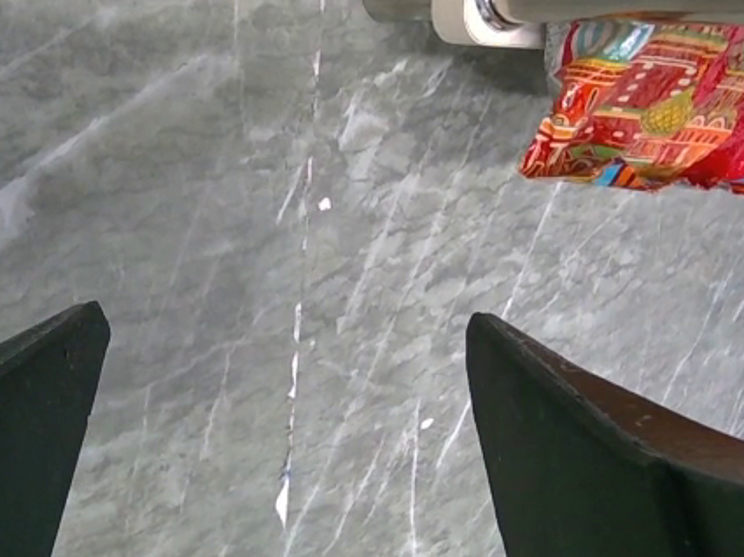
### The red candy bag seen at 737,107 sideways from the fingers: how far? Reply in plain English.
Maybe 15.9 cm to the right.

### How far ahead of your fingertips is the red candy bag seen at 737,107, counting only the way the gripper faces? Reply in plain English.
Around 11.4 cm to go.

